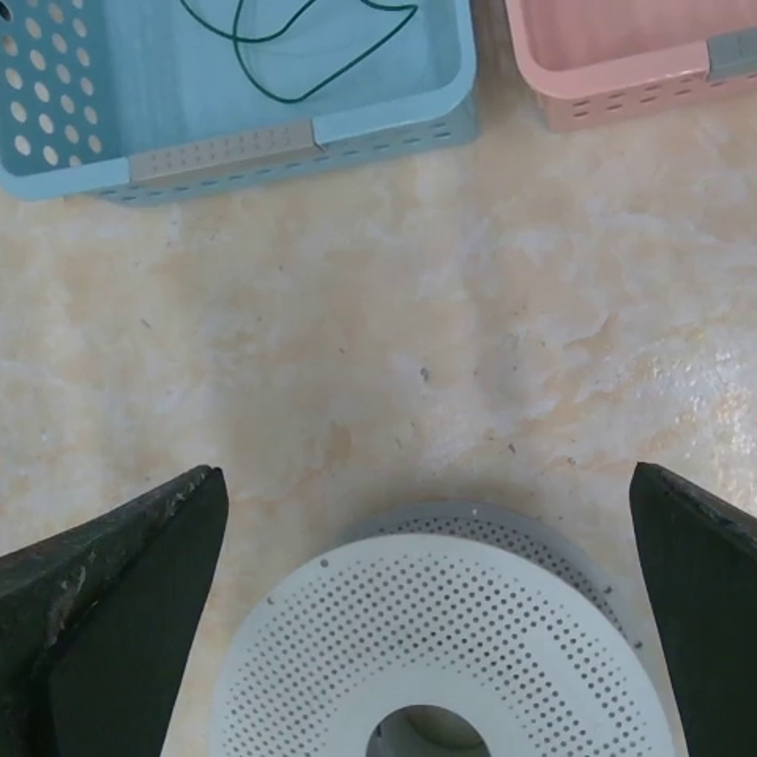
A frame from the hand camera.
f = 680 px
[request] To get to the blue basket near column 131, row 122, what vertical direction in the photo does the pale grey perforated spool near column 418, row 619 need to move in?
[reply] Up.
[request] Is the blue basket near column 131, row 122 positioned on the right or on the left of the pale grey perforated spool near column 418, row 619, as seen in the image?
[reply] Left.
[request] Would advancing the gripper 0.53 in along its pointing direction carry the fingertips beyond the point level with the pale grey perforated spool near column 418, row 619?
[reply] Nope.
